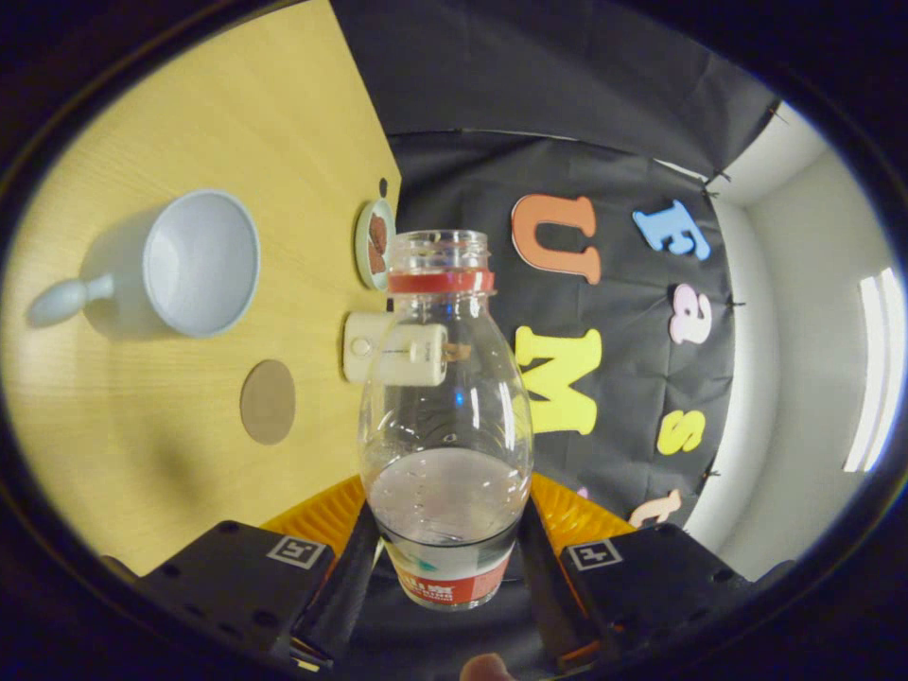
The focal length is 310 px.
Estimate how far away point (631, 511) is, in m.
0.853
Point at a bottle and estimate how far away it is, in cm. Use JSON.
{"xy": [446, 428], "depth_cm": 9.0}
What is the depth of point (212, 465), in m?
0.220
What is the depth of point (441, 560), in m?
0.092
